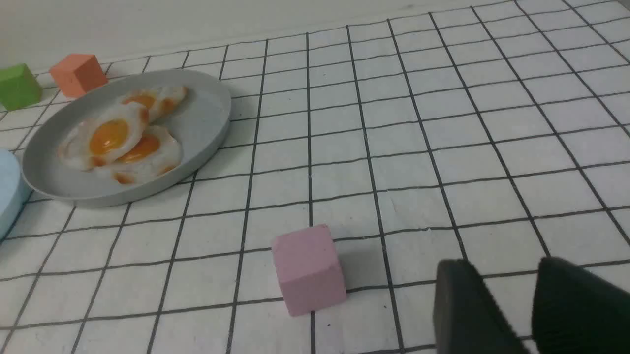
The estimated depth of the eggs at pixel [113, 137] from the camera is 39.3 cm.
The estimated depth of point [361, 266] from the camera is 28.2 cm.
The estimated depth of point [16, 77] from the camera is 47.7 cm.
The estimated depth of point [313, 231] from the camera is 26.2 cm.
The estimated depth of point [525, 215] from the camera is 29.3 cm.
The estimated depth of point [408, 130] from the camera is 37.3 cm.
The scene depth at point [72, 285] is 30.4 cm.
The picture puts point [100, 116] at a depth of 44.7 cm.
